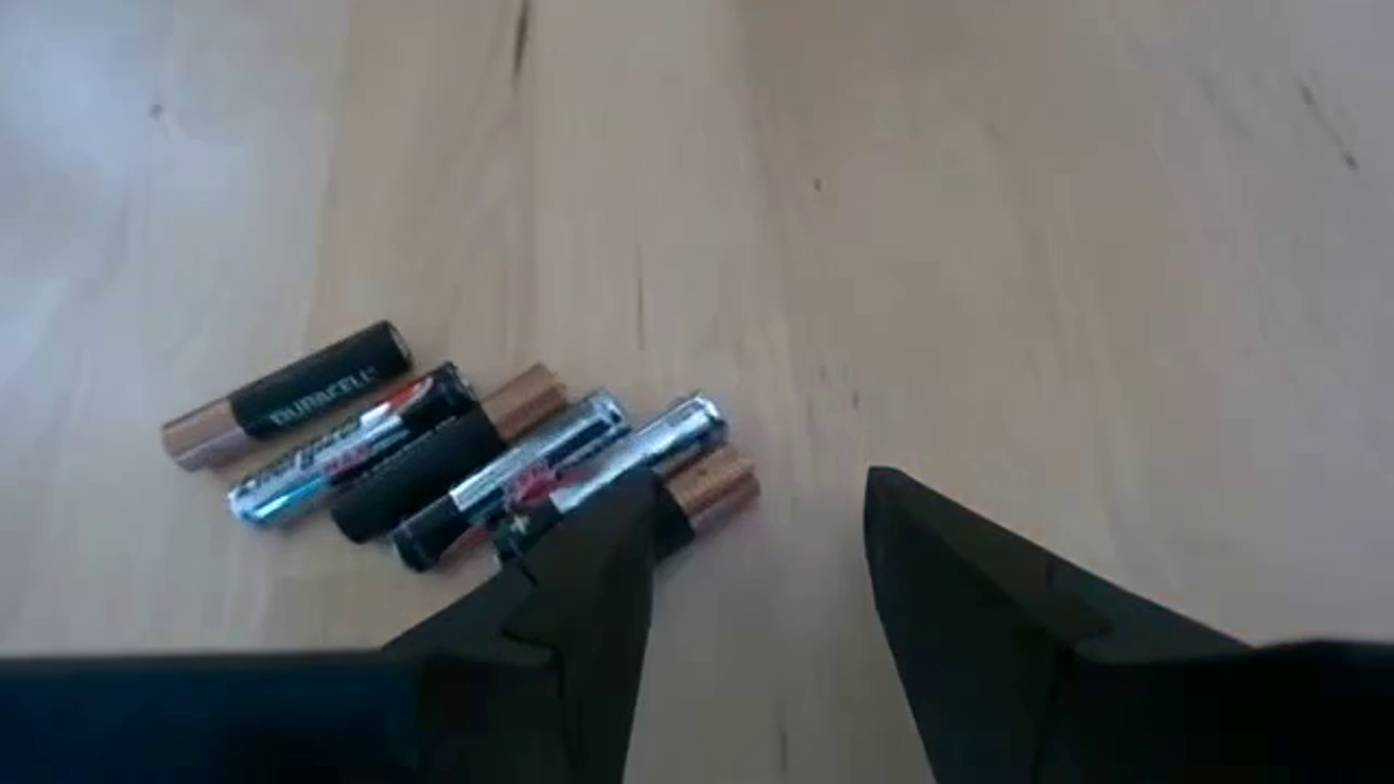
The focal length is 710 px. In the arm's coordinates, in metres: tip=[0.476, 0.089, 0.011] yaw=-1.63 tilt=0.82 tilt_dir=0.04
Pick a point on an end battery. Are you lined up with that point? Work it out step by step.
End battery: at (652, 445)
Where the gripper would land if it went straight down: (764, 535)
Offset right in the picture ≈ -0.018 m
Offset up in the picture ≈ 0.013 m
Picture right, in the arm's axes = (cos(yaw), sin(yaw)) = (cos(-1.63), sin(-1.63)) = (-0.059, -0.998)
Picture up, in the arm's axes = (-sin(yaw), cos(yaw)) = (0.998, -0.059)
Move = offset right · picture right + offset up · picture up = -0.018 · (-0.059, -0.998) + 0.013 · (0.998, -0.059) = (0.014, 0.017) m
Goal = tip + move = (0.476, 0.089) + (0.014, 0.017) = (0.490, 0.106) m
Distance to move = √(0.014² + 0.017²) = 0.022 m
Lined up (within 0.02 m)? 0.022 ≥ 0.02, so no
